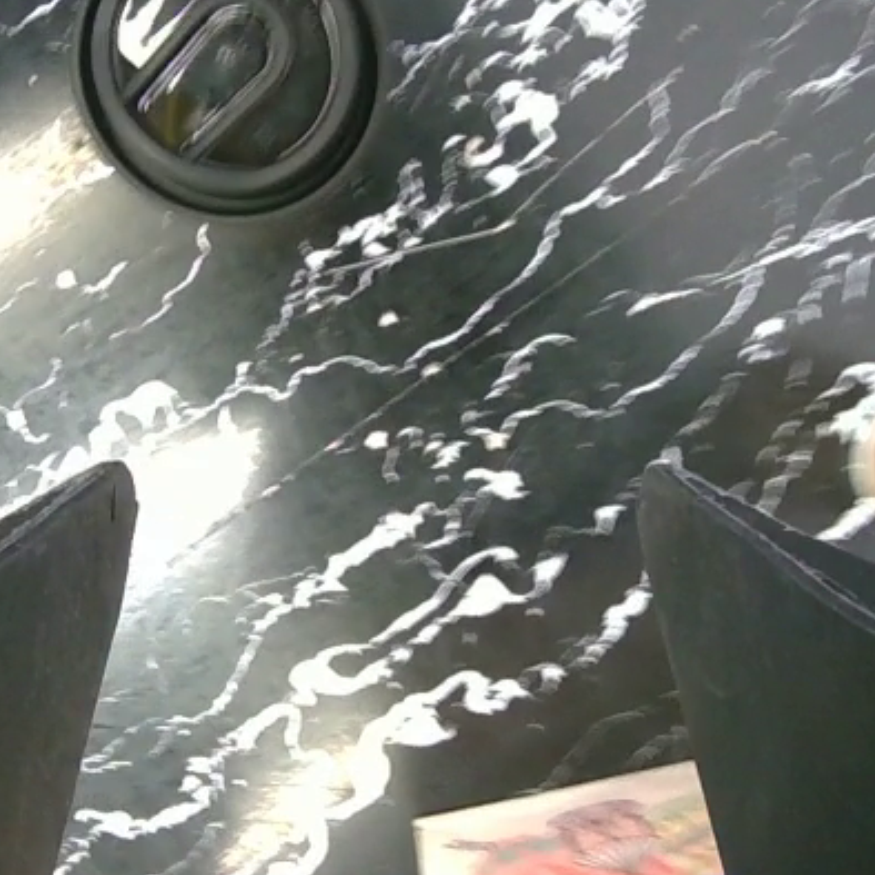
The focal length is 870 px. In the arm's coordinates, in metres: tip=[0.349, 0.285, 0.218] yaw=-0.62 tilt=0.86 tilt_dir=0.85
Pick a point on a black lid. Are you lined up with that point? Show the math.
Black lid: pixel (225, 56)
Where the gripper would land if lowered straight down: (329, 412)
Error right in the image ~ -0.033 m
Error up in the image ~ 0.103 m
Image right, in the arm's axes = (cos(yaw), sin(yaw)) = (cos(-0.62), sin(-0.62)) = (0.814, -0.581)
Image up, in the arm's axes = (-sin(yaw), cos(yaw)) = (0.581, 0.814)
Move = error right * image right + error up * image up = -0.033 * (0.814, -0.581) + 0.103 * (0.581, 0.814) = (0.033, 0.103) m
Target = tip + move = (0.349, 0.285) + (0.033, 0.103) = (0.382, 0.388) m
Distance to move = sqrt(0.033**2 + 0.103**2) = 0.108 m
Lined up (within 0.02 m)? 0.108 >= 0.02, so no
